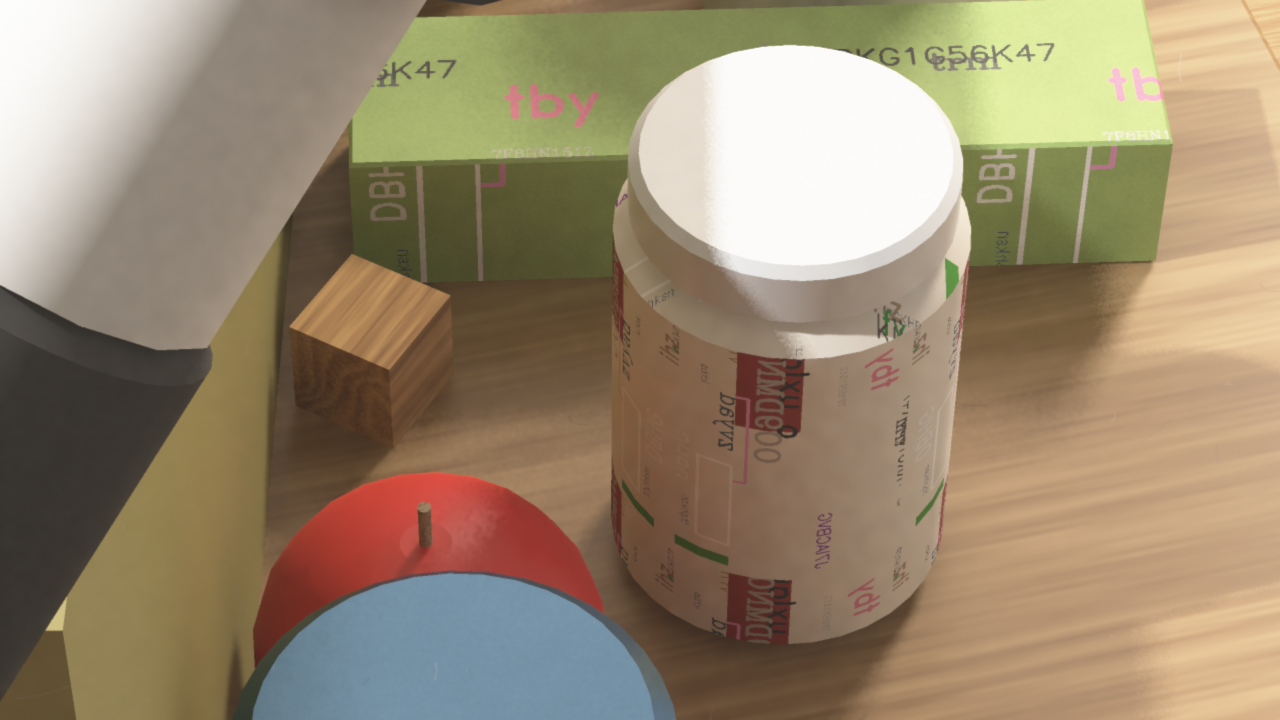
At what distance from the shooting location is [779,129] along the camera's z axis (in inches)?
29.52

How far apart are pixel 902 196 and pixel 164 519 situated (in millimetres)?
167

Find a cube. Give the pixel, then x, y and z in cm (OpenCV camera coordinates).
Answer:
[372, 350], at (-5.5, -0.2, 82.7)

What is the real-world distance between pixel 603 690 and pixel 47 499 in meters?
0.308

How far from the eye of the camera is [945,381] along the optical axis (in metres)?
0.769

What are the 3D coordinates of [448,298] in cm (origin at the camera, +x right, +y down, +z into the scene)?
(-4.0, -1.3, 83.7)

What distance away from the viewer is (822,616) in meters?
0.794

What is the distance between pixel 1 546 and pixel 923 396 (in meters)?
0.419

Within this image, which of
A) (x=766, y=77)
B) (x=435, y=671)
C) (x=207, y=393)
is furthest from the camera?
(x=766, y=77)

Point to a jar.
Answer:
(786, 342)

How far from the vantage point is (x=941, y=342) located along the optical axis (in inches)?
29.77

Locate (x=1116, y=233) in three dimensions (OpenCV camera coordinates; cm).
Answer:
(10.4, -2.8, 87.3)

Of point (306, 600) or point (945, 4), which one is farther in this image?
point (945, 4)

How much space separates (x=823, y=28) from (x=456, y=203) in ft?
0.298

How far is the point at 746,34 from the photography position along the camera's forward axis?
2.869ft

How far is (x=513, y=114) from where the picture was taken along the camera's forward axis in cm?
85.7

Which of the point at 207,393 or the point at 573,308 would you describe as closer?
the point at 207,393

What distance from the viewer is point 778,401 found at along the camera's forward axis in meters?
0.746

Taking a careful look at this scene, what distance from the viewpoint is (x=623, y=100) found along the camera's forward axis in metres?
0.860
